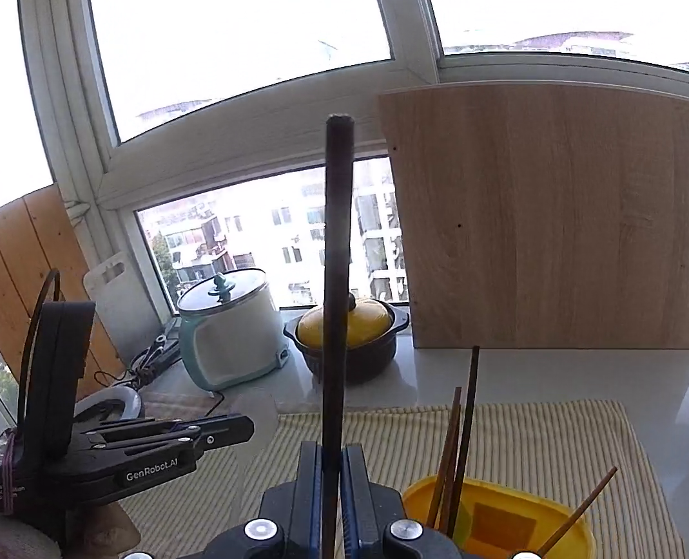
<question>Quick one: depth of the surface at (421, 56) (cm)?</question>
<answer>51.2 centimeters</answer>
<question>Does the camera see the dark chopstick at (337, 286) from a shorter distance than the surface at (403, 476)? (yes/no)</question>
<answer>yes</answer>
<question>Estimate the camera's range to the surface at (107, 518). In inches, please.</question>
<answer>6.3 inches</answer>
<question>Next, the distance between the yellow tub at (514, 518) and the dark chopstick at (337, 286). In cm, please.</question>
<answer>24.5 centimeters</answer>
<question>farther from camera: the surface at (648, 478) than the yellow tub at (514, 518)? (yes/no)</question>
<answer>yes</answer>
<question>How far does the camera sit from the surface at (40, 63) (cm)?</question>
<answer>58.1 centimeters</answer>
